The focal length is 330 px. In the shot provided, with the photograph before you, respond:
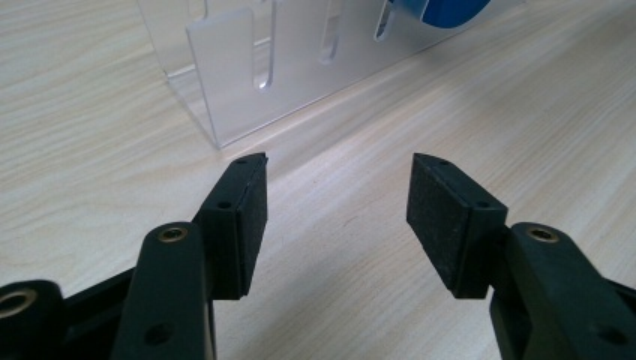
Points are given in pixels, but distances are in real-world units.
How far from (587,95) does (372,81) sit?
0.148 metres

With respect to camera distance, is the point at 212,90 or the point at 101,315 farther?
the point at 212,90

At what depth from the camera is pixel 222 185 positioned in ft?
0.285

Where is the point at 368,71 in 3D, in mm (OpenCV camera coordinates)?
(31, -68, 203)

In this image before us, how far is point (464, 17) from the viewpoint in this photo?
18.2cm

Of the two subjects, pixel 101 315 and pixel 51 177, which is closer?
pixel 101 315

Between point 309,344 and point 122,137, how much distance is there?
0.451ft

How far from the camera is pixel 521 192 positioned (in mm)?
170

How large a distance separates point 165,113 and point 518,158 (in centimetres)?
19.9

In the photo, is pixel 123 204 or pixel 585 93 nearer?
pixel 123 204

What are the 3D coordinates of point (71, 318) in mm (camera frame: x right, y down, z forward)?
(-48, 27, 62)

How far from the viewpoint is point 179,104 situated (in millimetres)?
183

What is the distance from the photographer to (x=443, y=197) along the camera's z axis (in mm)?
87

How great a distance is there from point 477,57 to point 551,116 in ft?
0.209

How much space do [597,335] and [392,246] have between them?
9.9 cm

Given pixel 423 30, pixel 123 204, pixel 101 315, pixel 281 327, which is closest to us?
pixel 101 315

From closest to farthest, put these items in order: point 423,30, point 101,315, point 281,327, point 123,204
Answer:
point 101,315 < point 281,327 < point 123,204 < point 423,30

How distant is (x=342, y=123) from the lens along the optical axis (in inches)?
7.30

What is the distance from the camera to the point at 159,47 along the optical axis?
0.575ft

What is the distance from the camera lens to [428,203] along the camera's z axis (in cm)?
9.6

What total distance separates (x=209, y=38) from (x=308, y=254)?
9.4 cm

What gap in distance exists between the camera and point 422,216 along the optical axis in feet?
0.328

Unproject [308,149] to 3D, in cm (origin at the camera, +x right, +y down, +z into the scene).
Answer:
(-0.5, -1.7, 17.4)
